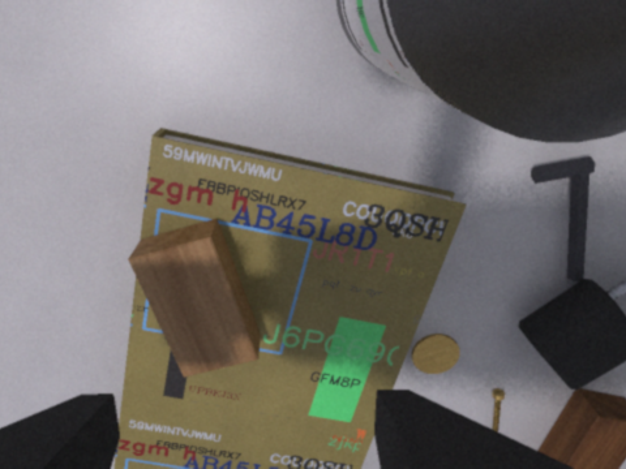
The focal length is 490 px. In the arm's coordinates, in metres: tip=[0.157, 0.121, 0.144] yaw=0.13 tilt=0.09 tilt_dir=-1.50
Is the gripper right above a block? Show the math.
Block: at (197, 297)
Spot straight below the gripper: (259, 268)
Error right in the image ≈ -0.021 m
Error up in the image ≈ -0.002 m
Image right, in the arm's axes = (cos(yaw), sin(yaw)) = (cos(0.13), sin(0.13)) = (0.992, 0.130)
Image up, in the arm's axes = (-sin(yaw), cos(yaw)) = (-0.130, 0.992)
Move = error right * image right + error up * image up = -0.021 * (0.992, 0.130) + (-0.002) * (-0.130, 0.992) = (-0.021, -0.005) m
New position = tip + move = (0.157, 0.121) + (-0.021, -0.005) = (0.136, 0.116) m
Length of the move = sqrt((-0.021)^2 + (-0.005)^2) = 0.022 m
Lined up (within 0.02 m)? 0.022 >= 0.02, so no
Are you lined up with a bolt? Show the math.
Bolt: at (497, 407)
Spot straight below the gripper: (259, 268)
Error right in the image ≈ 0.111 m
Error up in the image ≈ -0.083 m
Image right, in the arm's axes = (cos(yaw), sin(yaw)) = (cos(0.13), sin(0.13)) = (0.992, 0.130)
Image up, in the arm's axes = (-sin(yaw), cos(yaw)) = (-0.130, 0.992)
Move = error right * image right + error up * image up = 0.111 * (0.992, 0.130) + (-0.083) * (-0.130, 0.992) = (0.121, -0.068) m
New position = tip + move = (0.157, 0.121) + (0.121, -0.068) = (0.278, 0.053) m
Length of the move = sqrt(0.121^2 + (-0.068)^2) = 0.139 m
Lined up (within 0.02 m)? 0.139 >= 0.02, so no
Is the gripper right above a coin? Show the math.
Coin: at (436, 353)
Spot straight below the gripper: (259, 268)
Error right in the image ≈ 0.079 m
Error up in the image ≈ -0.053 m
Image right, in the arm's axes = (cos(yaw), sin(yaw)) = (cos(0.13), sin(0.13)) = (0.992, 0.130)
Image up, in the arm's axes = (-sin(yaw), cos(yaw)) = (-0.130, 0.992)
Move = error right * image right + error up * image up = 0.079 * (0.992, 0.130) + (-0.053) * (-0.130, 0.992) = (0.085, -0.042) m
New position = tip + move = (0.157, 0.121) + (0.085, -0.042) = (0.242, 0.079) m
Length of the move = sqrt(0.085^2 + (-0.042)^2) = 0.095 m
Lined up (within 0.02 m)? 0.095 >= 0.02, so no
